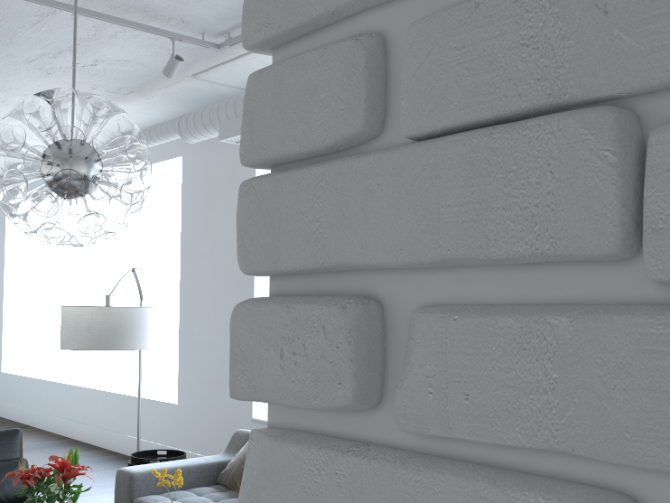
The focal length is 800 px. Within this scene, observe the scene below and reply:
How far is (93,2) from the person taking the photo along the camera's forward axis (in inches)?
183

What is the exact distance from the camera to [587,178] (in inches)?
12.7

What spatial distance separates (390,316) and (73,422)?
9131 millimetres

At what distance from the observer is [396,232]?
399 millimetres

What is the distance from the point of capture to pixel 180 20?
16.2 ft

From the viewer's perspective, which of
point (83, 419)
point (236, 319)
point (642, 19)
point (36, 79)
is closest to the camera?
point (642, 19)

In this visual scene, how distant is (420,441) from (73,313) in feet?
11.5

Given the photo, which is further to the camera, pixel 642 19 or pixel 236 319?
pixel 236 319

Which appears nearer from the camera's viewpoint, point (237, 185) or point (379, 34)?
point (379, 34)

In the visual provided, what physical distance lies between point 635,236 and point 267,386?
23cm

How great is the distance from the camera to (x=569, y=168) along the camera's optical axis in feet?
1.08

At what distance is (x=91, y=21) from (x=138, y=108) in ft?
7.10

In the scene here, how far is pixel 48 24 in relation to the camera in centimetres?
503

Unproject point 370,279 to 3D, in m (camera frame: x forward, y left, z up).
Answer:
(0.44, -0.02, -0.02)

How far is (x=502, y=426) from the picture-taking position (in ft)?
1.16

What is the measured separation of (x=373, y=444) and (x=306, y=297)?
0.30 feet

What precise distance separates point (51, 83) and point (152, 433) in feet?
11.0

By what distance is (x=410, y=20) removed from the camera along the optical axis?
43 centimetres

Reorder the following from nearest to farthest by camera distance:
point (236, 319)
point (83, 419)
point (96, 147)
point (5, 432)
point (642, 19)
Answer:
point (642, 19) → point (236, 319) → point (96, 147) → point (5, 432) → point (83, 419)

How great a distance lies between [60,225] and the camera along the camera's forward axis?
270cm

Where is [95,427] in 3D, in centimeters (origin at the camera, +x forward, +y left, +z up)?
(846, 255, -187)

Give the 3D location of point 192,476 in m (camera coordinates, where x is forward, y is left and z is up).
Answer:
(4.72, 0.85, -1.34)
